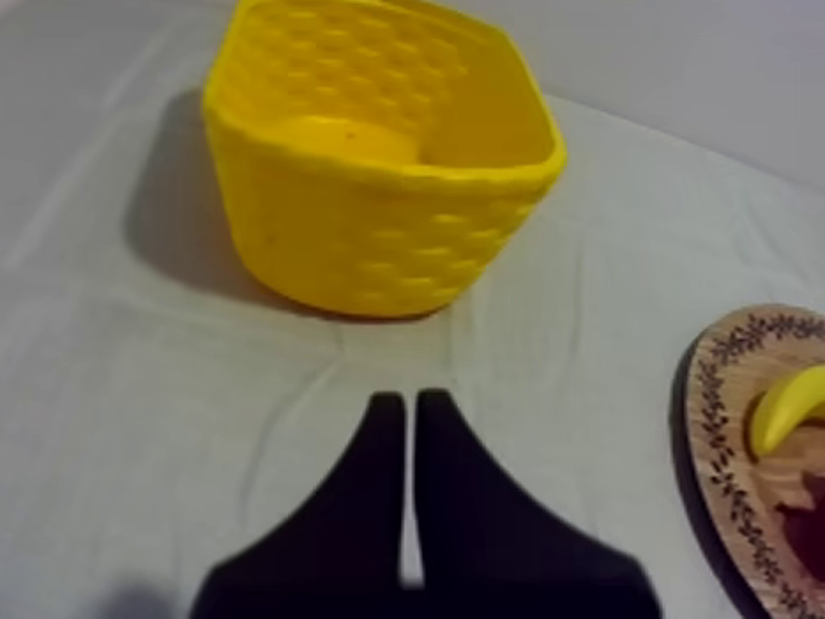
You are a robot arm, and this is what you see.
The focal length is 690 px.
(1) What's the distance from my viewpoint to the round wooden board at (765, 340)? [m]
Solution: Estimated at 0.458 meters.
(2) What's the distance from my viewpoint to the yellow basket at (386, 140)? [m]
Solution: Estimated at 0.518 meters.
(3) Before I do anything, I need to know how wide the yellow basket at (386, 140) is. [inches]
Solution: I'd estimate 6.8 inches.
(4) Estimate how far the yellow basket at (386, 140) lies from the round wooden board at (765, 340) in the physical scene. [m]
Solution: Estimated: 0.328 meters.
